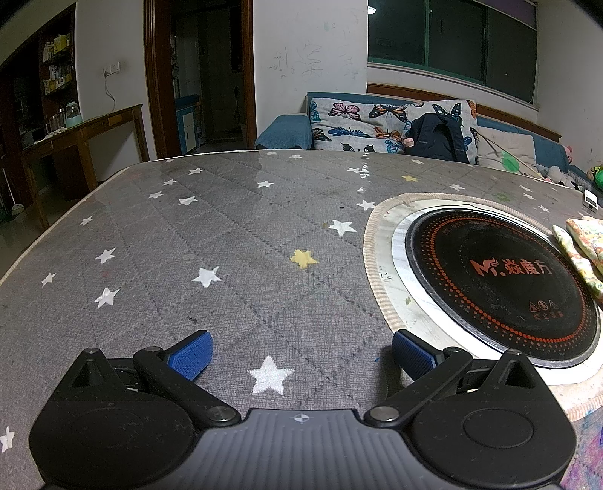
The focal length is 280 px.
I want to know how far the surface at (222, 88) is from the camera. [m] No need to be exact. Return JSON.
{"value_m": 3.0}

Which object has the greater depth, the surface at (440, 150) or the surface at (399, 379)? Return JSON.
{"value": "surface at (440, 150)"}

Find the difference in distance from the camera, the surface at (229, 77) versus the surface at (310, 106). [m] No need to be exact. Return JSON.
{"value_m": 1.4}

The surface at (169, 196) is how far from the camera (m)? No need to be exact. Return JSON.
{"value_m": 0.3}

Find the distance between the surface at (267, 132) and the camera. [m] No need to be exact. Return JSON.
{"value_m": 1.1}

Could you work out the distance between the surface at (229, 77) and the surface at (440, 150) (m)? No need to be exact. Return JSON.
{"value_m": 2.9}

